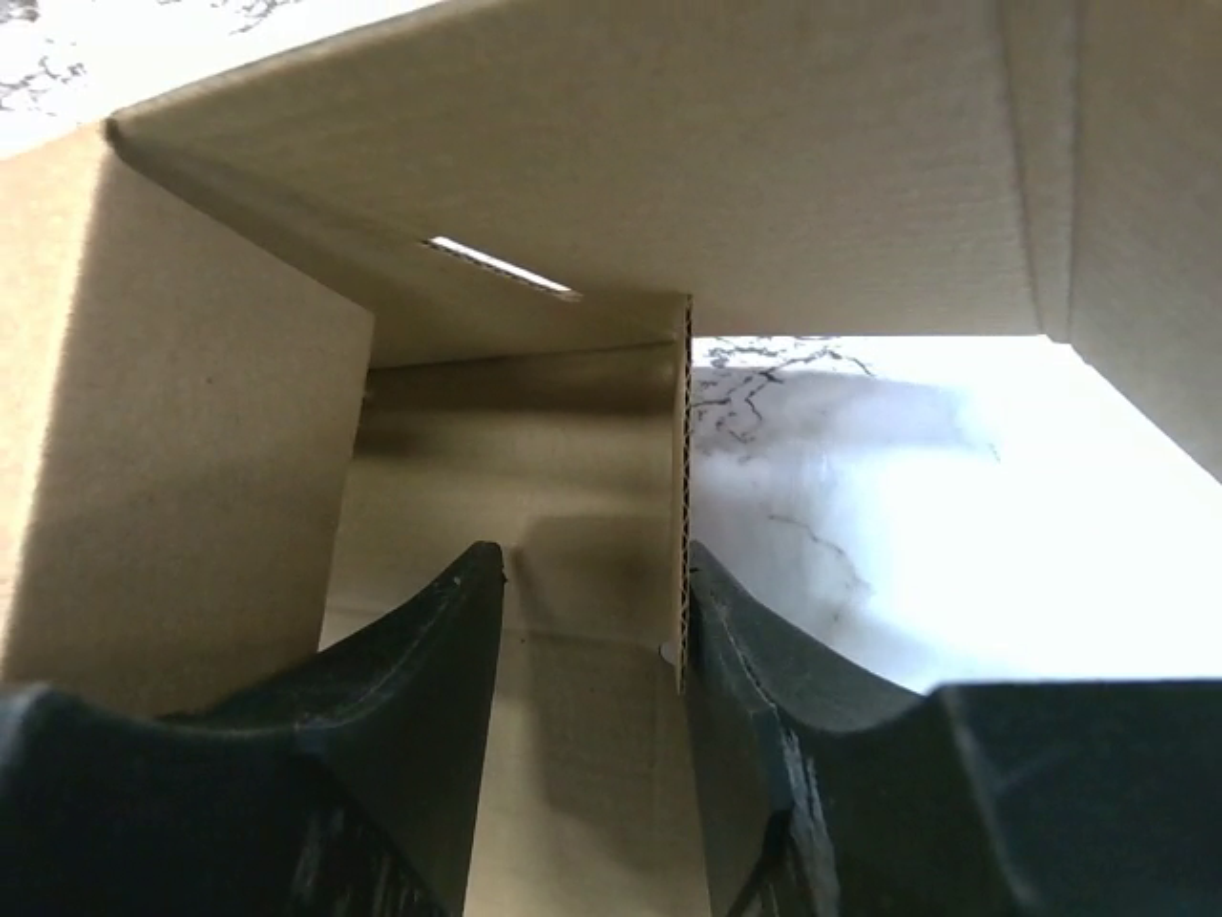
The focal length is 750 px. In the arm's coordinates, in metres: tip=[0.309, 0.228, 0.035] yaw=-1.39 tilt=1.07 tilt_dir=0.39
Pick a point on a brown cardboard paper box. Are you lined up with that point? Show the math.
Brown cardboard paper box: pixel (791, 167)
Going straight down, the gripper lands at: (604, 562)
Error right in the image ≈ 0.050 m
Error up in the image ≈ 0.043 m
Image right, in the arm's axes = (cos(yaw), sin(yaw)) = (cos(-1.39), sin(-1.39)) = (0.180, -0.984)
Image up, in the arm's axes = (-sin(yaw), cos(yaw)) = (0.984, 0.180)
Move = error right × image right + error up × image up = 0.050 × (0.180, -0.984) + 0.043 × (0.984, 0.180) = (0.051, -0.041) m
Goal = tip + move = (0.309, 0.228) + (0.051, -0.041) = (0.360, 0.187) m
Distance to move = √(0.051² + (-0.041)²) = 0.065 m
Lined up (within 0.02 m)? 0.065 ≥ 0.02, so no
